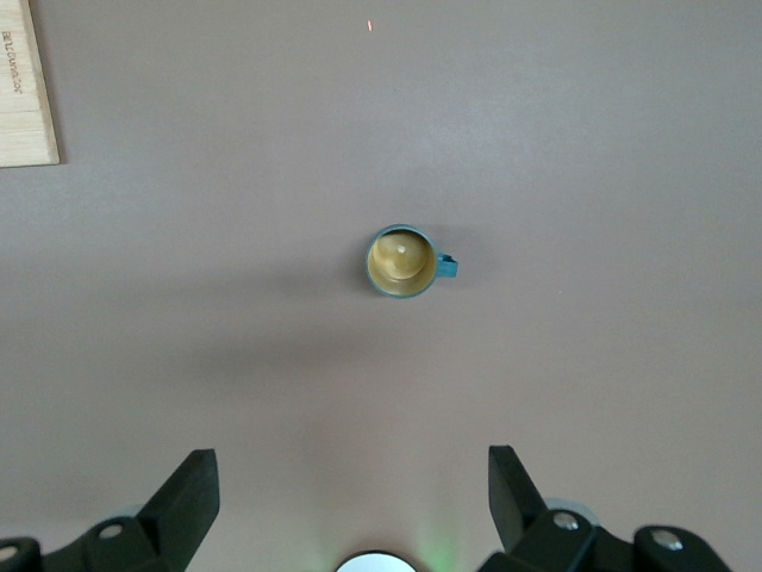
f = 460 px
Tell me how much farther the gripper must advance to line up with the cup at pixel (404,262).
I'd say 44.6 centimeters.
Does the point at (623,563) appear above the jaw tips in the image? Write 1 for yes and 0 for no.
0.
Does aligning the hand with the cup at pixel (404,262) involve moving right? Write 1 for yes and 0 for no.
1
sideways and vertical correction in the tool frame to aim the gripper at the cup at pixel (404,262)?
It's 4.1 centimeters to the right and 4.1 centimeters up.
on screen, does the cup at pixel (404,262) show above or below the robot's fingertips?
The cup at pixel (404,262) appears above the robot's fingertips in the picture.
